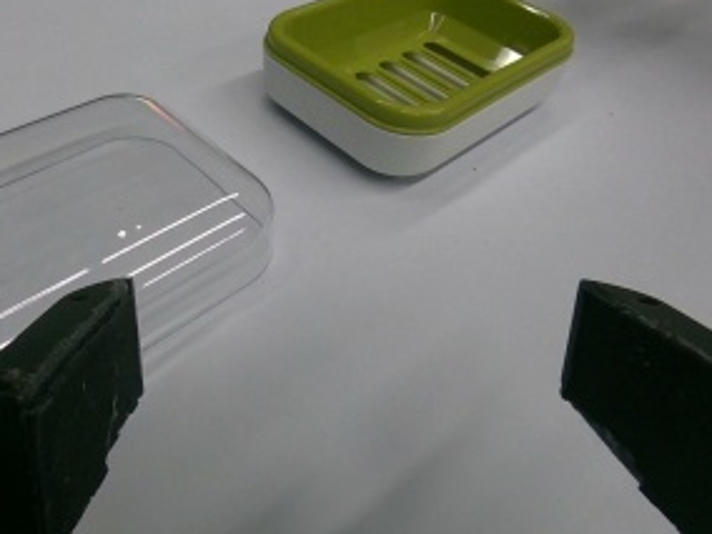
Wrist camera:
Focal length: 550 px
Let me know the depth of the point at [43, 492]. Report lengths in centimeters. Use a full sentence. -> The range from the camera to the point at [43, 492] is 6.1 cm.
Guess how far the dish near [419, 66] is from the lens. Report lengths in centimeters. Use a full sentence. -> In camera coordinates, the dish near [419, 66] has a depth of 28.0 cm.
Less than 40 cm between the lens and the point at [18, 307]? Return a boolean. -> true
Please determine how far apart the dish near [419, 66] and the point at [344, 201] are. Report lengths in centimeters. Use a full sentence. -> In the real scene, the dish near [419, 66] and the point at [344, 201] are separated by 10.1 cm, point to point.
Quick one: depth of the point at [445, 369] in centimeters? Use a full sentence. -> Measured from the camera, the point at [445, 369] is 18.0 cm away.
